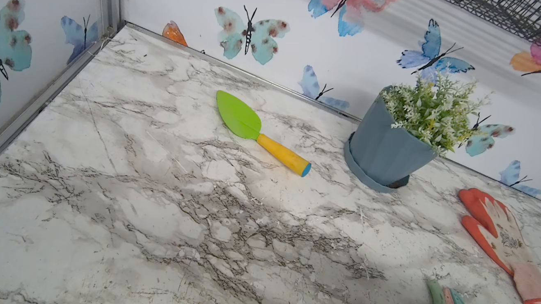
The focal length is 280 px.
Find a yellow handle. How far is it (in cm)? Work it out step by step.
Position in the image: (294, 162)
Edge pixels: (257, 138), (308, 171)
Size in the image = sqrt((308 - 257)^2 + (171 - 138)^2) = 61 px
Real size: about 10.3 cm
Depth = focal length * real size / size in the image = 280 * 10.3 / 61 = 47.3 cm
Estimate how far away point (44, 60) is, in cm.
45.4
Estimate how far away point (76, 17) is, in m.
0.49
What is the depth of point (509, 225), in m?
0.54
